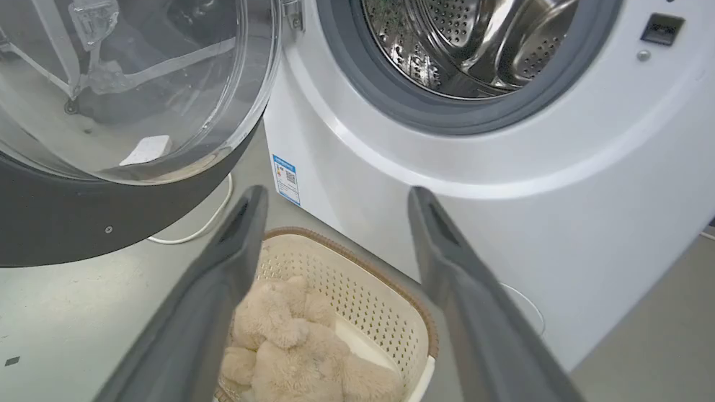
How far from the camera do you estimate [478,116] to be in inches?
16.23

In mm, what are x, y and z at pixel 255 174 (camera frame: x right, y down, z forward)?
(-260, -67, 887)

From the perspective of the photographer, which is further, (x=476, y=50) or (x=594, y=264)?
(x=476, y=50)

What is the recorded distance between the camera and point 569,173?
0.374m

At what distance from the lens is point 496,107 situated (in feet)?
1.286

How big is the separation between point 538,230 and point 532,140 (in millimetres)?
105

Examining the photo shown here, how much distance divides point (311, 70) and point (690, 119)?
44.0cm

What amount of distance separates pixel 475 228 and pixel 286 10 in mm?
398

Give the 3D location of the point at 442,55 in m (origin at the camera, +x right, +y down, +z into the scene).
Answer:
(0.186, -0.319, 0.775)

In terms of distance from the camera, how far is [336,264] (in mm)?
544

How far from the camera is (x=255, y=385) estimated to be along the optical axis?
18.15 inches

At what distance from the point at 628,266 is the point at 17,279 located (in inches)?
39.09

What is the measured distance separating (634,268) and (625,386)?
0.294 m

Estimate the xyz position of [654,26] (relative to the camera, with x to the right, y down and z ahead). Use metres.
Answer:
(0.231, -0.136, 0.277)

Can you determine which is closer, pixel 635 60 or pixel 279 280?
pixel 635 60

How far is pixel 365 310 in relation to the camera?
55.4 cm

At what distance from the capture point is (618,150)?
334mm

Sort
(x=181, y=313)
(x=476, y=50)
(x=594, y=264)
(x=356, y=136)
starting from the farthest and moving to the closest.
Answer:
1. (x=476, y=50)
2. (x=356, y=136)
3. (x=594, y=264)
4. (x=181, y=313)

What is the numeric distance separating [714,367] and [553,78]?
1.876 feet

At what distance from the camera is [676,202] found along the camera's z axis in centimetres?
32.0

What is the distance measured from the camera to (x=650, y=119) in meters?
0.308

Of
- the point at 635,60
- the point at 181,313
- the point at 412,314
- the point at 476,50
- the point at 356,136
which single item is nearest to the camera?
the point at 181,313
